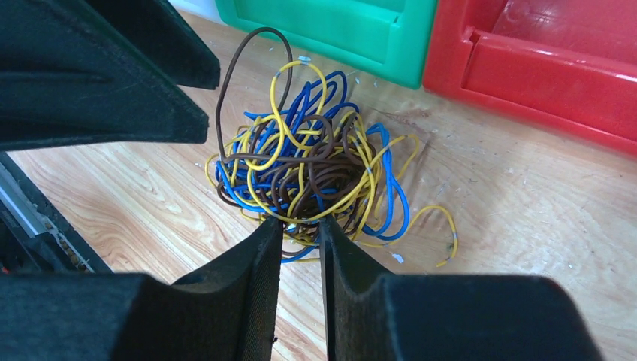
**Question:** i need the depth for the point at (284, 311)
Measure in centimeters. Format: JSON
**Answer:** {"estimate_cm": 19}

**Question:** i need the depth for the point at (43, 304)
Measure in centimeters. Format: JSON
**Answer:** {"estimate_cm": 3}

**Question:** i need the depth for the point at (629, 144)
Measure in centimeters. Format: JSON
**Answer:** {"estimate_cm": 10}

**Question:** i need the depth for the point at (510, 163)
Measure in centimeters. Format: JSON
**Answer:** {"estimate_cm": 14}

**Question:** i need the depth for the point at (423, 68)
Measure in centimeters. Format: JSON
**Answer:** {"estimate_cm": 13}

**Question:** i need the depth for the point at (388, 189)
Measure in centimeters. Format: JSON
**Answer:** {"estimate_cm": 15}

